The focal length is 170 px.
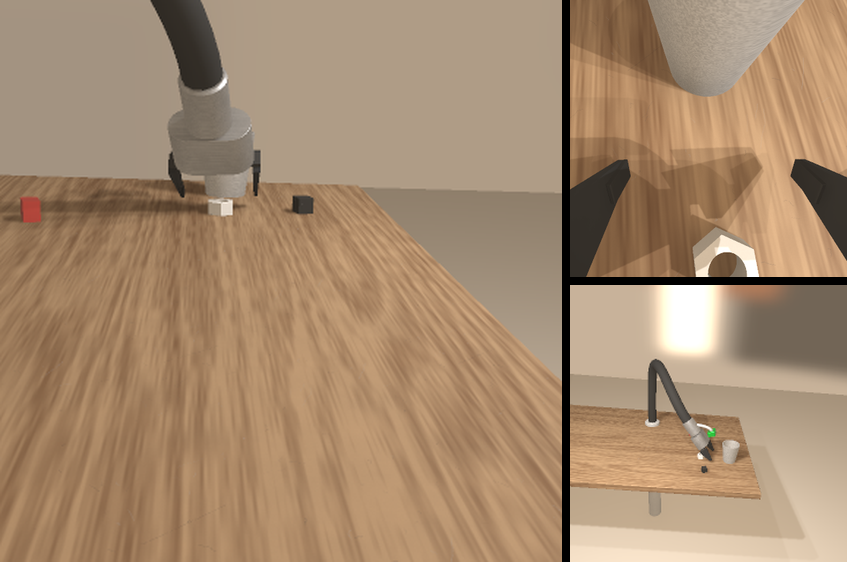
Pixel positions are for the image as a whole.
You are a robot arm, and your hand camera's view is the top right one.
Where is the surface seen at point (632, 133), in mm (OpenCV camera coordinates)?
(-54, -3, 115)

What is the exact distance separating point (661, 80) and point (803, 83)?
4.55 inches

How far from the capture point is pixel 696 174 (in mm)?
115

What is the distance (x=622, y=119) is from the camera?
0.12 m

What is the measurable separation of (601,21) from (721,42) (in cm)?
13.0

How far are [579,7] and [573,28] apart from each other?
2.3 cm

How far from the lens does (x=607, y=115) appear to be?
0.380 ft

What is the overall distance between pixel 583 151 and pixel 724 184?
0.10 m

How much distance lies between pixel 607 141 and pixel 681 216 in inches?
2.82

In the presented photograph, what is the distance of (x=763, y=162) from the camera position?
4.90 inches

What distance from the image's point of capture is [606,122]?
114 mm

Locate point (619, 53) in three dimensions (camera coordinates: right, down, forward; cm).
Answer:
(-7.2, -6.9, 13.0)

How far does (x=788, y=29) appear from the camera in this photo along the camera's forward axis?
16.1 cm

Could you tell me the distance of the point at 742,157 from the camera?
123mm

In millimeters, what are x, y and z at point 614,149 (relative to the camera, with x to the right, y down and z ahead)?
(-64, 8, 111)

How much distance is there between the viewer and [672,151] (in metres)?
0.12

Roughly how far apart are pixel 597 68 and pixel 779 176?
0.16m

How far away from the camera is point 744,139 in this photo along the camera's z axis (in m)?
0.13
